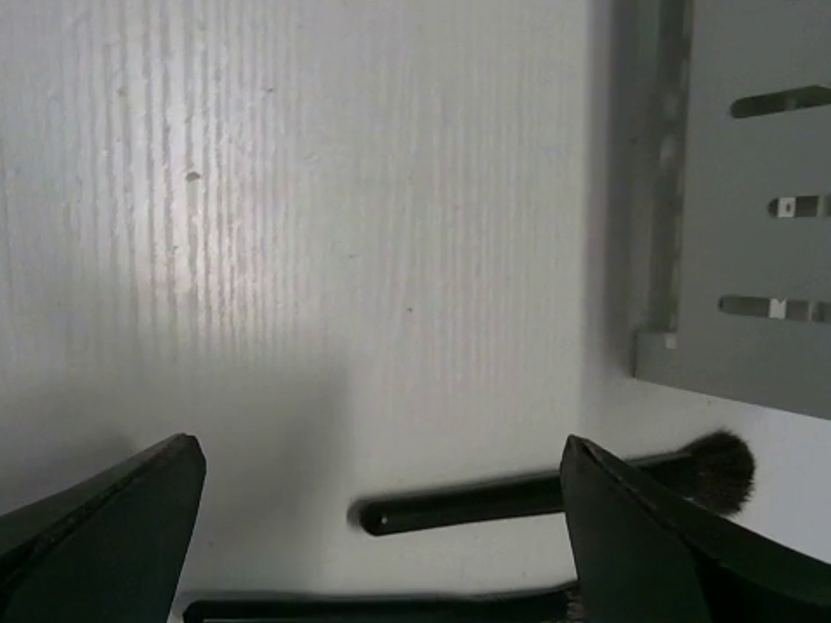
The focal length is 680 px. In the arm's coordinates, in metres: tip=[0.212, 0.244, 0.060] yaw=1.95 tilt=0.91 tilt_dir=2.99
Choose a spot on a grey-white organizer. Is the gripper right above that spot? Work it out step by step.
Grey-white organizer: pixel (824, 176)
Going straight down, the gripper lands at: (291, 414)
Gap right in the image: about 0.137 m
Gap up in the image: about 0.068 m
Image right, in the arm's axes = (cos(yaw), sin(yaw)) = (cos(1.95), sin(1.95)) = (-0.370, 0.929)
Image up, in the arm's axes = (-sin(yaw), cos(yaw)) = (-0.929, -0.370)
Move = gap right * image right + gap up * image up = 0.137 * (-0.370, 0.929) + 0.068 * (-0.929, -0.370) = (-0.114, 0.102) m
Target = tip + move = (0.212, 0.244) + (-0.114, 0.102) = (0.098, 0.346) m
Distance to move = sqrt((-0.114)^2 + 0.102^2) = 0.153 m
Lined up (within 0.02 m)? 0.153 >= 0.02, so no
